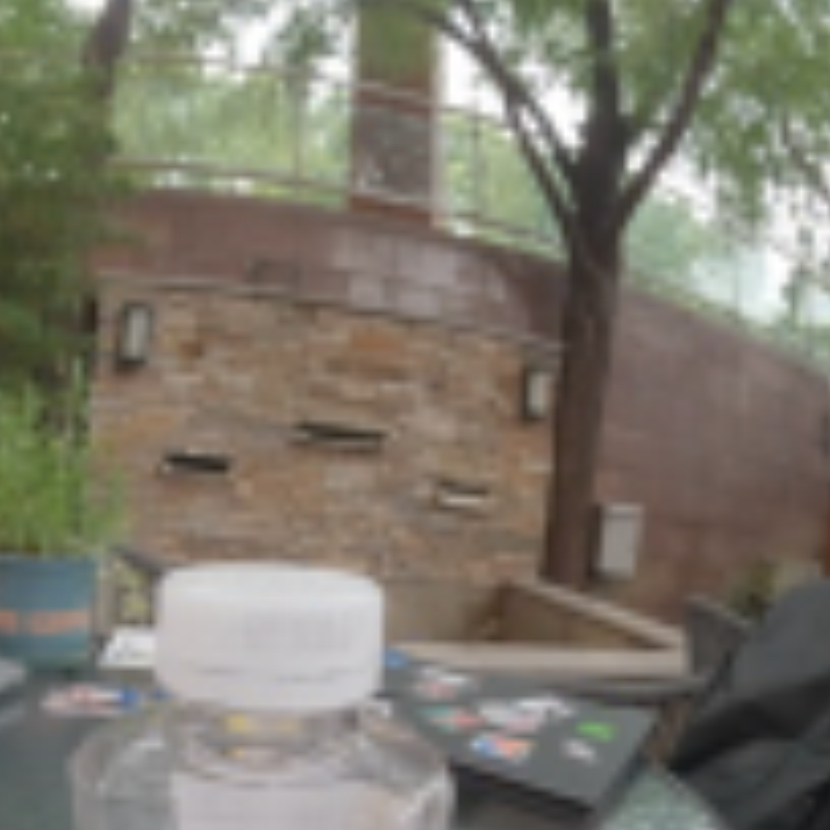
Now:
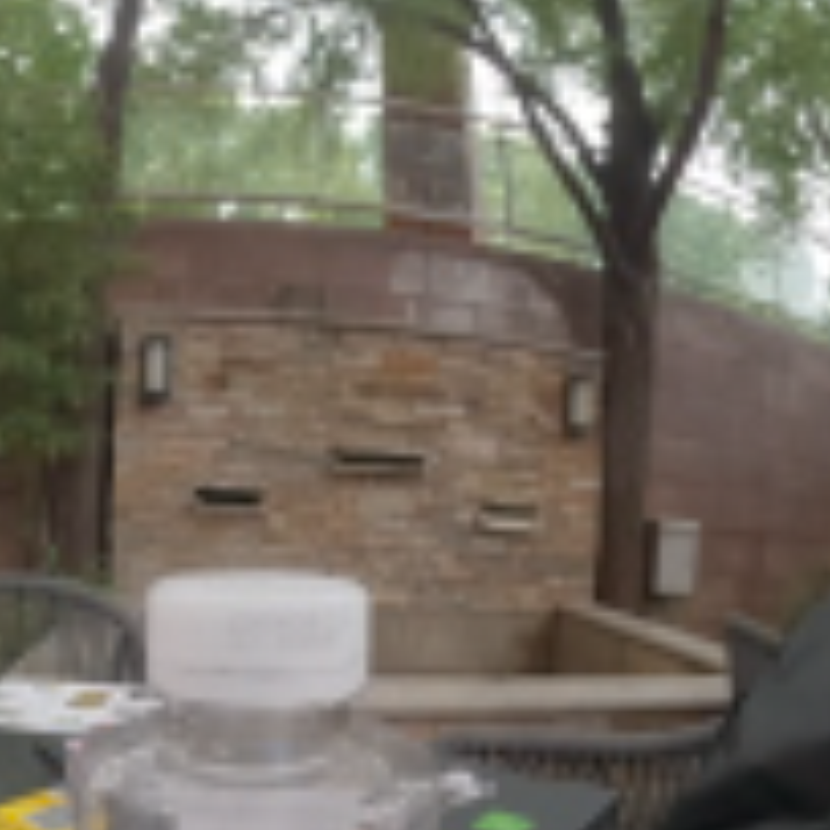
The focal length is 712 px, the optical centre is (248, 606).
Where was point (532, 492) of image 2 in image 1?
[488, 472]
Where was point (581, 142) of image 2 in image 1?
[558, 141]
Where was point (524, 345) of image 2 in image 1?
[486, 331]
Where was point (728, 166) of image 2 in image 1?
[693, 171]
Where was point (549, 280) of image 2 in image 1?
[513, 271]
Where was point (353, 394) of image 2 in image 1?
[323, 370]
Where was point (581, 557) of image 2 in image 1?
[531, 536]
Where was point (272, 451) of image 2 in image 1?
[241, 420]
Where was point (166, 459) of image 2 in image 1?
[140, 425]
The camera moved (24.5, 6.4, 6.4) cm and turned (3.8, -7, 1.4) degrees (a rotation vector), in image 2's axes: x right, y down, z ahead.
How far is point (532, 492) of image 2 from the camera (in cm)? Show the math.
Same point in image 1: (488, 472)
Lens distortion: too large to triangulate
Depth ≈ 337.3 cm
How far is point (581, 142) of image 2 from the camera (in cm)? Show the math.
Same point in image 1: (558, 141)
Lens distortion: too large to triangulate
Depth ≈ 275.3 cm
